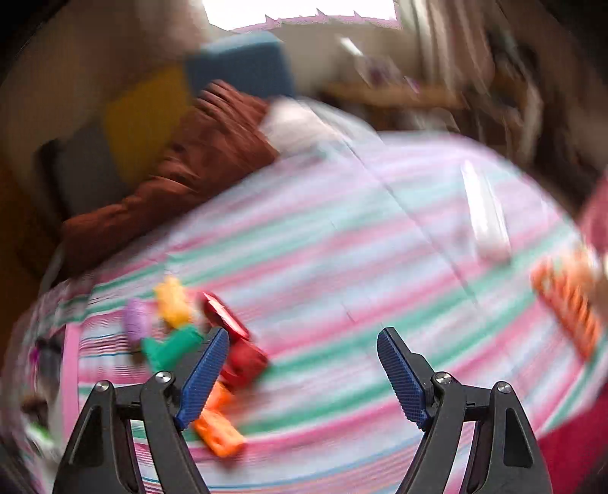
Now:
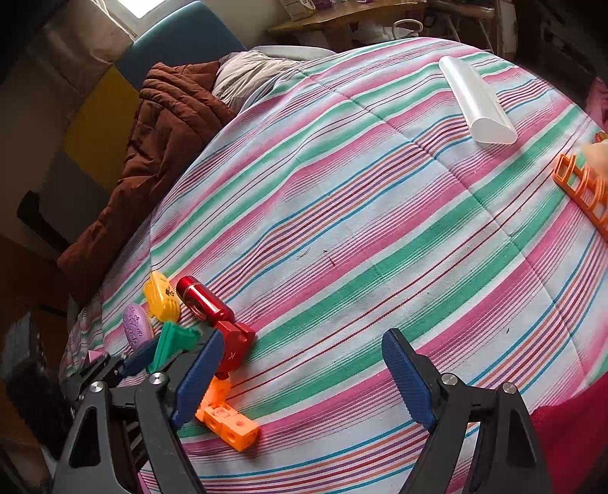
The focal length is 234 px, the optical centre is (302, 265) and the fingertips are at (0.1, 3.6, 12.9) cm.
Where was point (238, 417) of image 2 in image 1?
[228, 427]
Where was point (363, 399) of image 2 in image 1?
[359, 427]
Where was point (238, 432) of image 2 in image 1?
[226, 440]
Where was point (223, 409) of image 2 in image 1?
[216, 415]
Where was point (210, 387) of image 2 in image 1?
[213, 390]
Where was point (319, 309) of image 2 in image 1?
[331, 350]
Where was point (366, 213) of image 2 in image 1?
[382, 283]
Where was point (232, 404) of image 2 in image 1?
[228, 417]
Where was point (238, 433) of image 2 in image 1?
[226, 440]
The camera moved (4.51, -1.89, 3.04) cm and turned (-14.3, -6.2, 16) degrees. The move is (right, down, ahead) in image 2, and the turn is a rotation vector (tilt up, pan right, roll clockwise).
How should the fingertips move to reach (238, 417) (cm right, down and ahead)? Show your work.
Same point in image 1: (228, 427)
Lens distortion: too large to triangulate
Depth by eye ≈ 14.3 cm
Right of the camera ≈ -4.8 cm
Down from the camera ≈ 11.4 cm
Offset = (right, down, depth) - fingertips = (-4.8, 11.4, 14.3) - (0.1, 3.6, 12.9) = (-4.9, 7.8, 1.4) cm
Between the fingers? no
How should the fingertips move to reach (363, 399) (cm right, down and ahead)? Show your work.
Same point in image 1: (359, 427)
Lens distortion: too large to triangulate
Depth by eye ≈ 12.5 cm
Right of the camera ≈ 3.8 cm
Down from the camera ≈ 8.4 cm
Offset = (right, down, depth) - fingertips = (3.8, 8.4, 12.5) - (0.1, 3.6, 12.9) = (3.7, 4.8, -0.4) cm
Between the fingers? no
